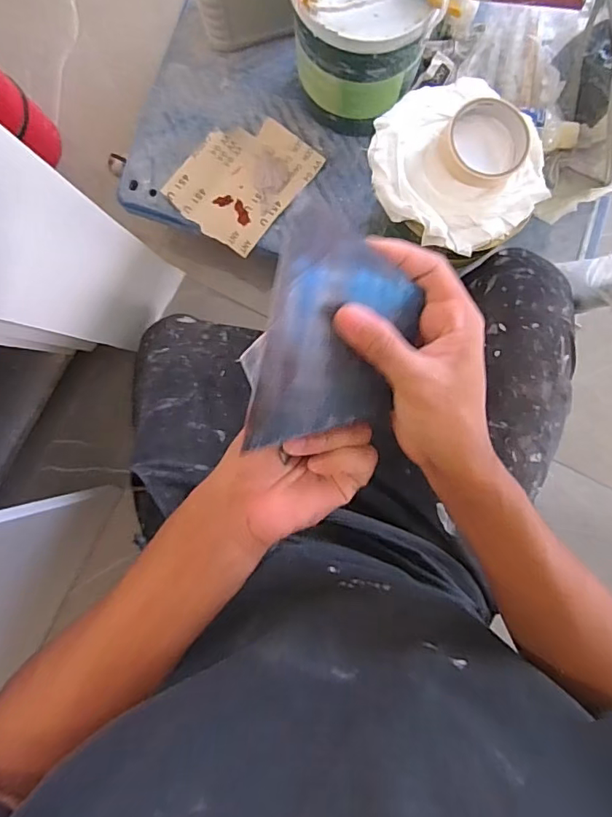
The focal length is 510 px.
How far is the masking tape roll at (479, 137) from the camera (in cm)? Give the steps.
Opposite edges: (439, 143), (530, 143)
Real span ≈ 9.2 cm
Span in pixels = 530 - 439 = 91 px
Distance from the camera = focal length * real span / span in pixels = 510 * 9.2 / 91 = 51.6 cm
